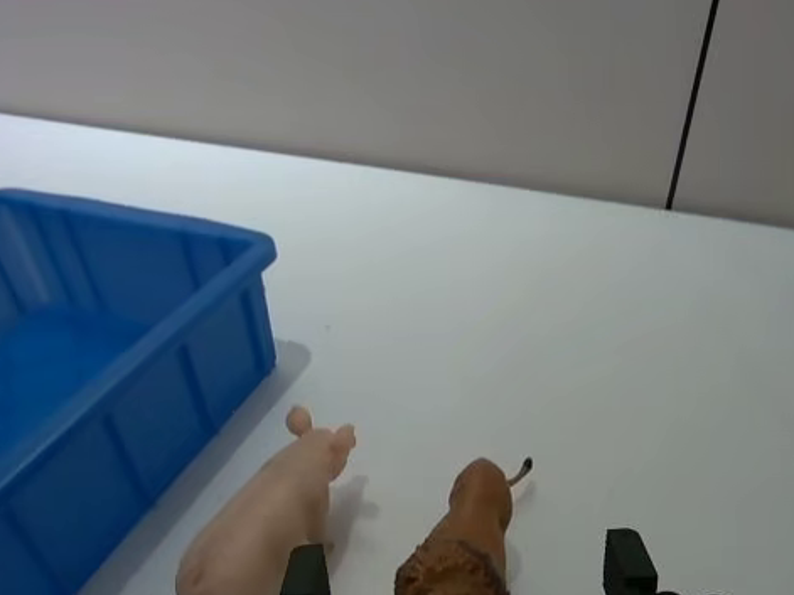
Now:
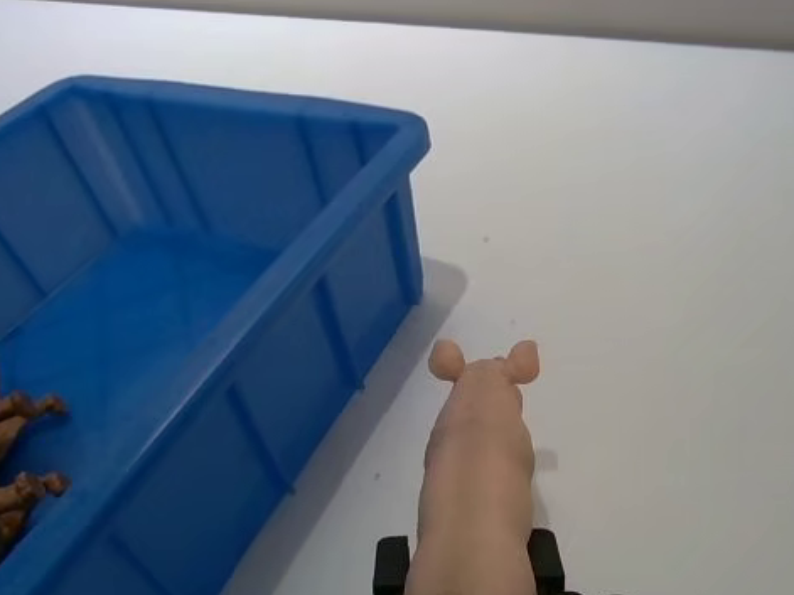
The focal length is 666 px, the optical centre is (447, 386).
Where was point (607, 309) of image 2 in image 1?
[414, 380]
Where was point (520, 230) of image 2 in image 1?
[358, 320]
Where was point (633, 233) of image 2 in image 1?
[442, 326]
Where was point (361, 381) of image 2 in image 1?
[218, 429]
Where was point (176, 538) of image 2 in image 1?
[57, 526]
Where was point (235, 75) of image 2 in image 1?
[141, 186]
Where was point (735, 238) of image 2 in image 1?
[516, 332]
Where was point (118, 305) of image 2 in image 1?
[22, 368]
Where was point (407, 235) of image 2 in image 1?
[259, 320]
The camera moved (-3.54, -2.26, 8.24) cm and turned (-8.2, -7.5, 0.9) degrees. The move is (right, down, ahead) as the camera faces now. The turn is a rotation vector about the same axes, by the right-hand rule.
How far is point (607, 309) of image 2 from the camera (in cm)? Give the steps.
Match in image 1: (414, 380)
Lens distortion: small
Corrected for the turn = (414, 380) rotated by (8.2, 7.5, -0.9) degrees = (501, 283)
Shift in x = 501 - 607 = -106 px
Pixels from centre = 501 - 447 = 54 px
Depth = (focal length * move right - pixels from centre * move ahead) / shift = (666 * (-3.54) - 54 * 8.24) / (-106) = (-2357.64 - 444.96) / (-106) = -2802.6 / (-106) = 26.4 cm
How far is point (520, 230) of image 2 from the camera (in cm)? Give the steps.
Match in image 1: (358, 320)
Lens distortion: small
Corrected for the turn = (358, 320) rotated by (8.2, 7.5, -0.9) degrees = (443, 223)
Shift in x = 443 - 520 = -77 px
Pixels from centre = 443 - 447 = -4 px
Depth = (focal length * move right - pixels from centre * move ahead) / shift = (666 * (-3.54) - (-4) * 8.24) / (-77) = (-2357.64 - (-32.96)) / (-77) = -2324.68 / (-77) = 30.2 cm
